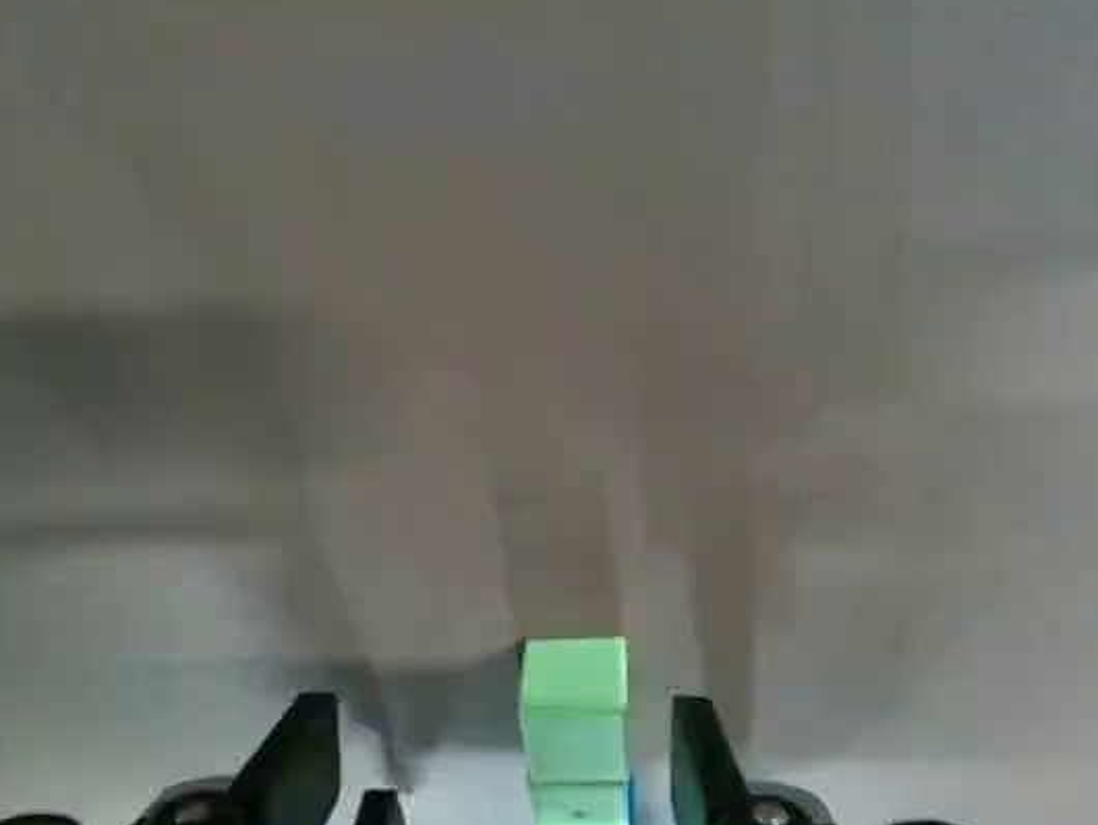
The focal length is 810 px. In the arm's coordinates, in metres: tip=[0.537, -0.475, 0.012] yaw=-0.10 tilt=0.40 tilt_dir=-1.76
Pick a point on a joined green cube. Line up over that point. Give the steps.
Joined green cube: pixel (572, 714)
Where the gripper would land: (513, 684)
Gap right in the image ≈ 0.013 m
Gap up in the image ≈ 0.012 m (measured parallel to the ground, though from here the point appears below the landing spot)
Image right, in the arm's axes = (cos(yaw), sin(yaw)) = (cos(-0.10), sin(-0.10)) = (0.995, -0.100)
Image up, in the arm's axes = (-sin(yaw), cos(yaw)) = (0.100, 0.995)
Move = gap right × image right + gap up × image up = 0.013 × (0.995, -0.100) + 0.012 × (0.100, 0.995) = (0.014, 0.011) m
Target = tip + move = (0.537, -0.475) + (0.014, 0.011) = (0.551, -0.464) m
Distance to move = √(0.014² + 0.011²) = 0.018 m
Already lined up (within 0.02 m)? 0.018 < 0.02, so yes
